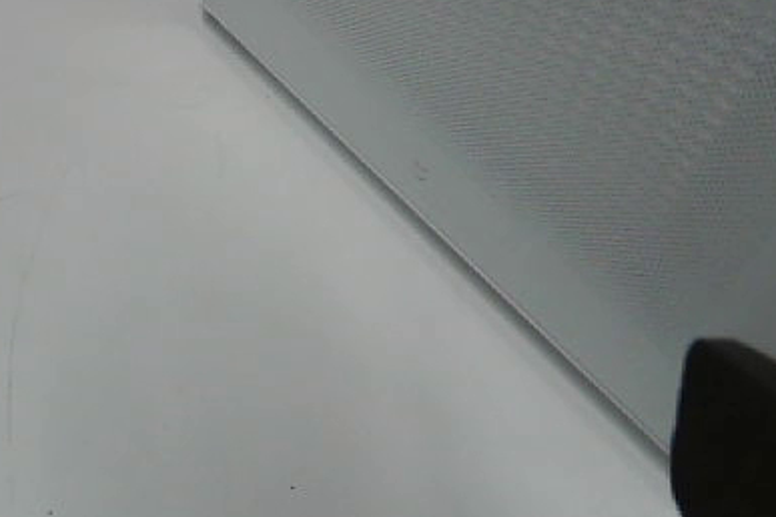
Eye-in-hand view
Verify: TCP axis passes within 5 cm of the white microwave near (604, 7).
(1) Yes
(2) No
2

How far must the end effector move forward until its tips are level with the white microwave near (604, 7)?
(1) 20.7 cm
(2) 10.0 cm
1

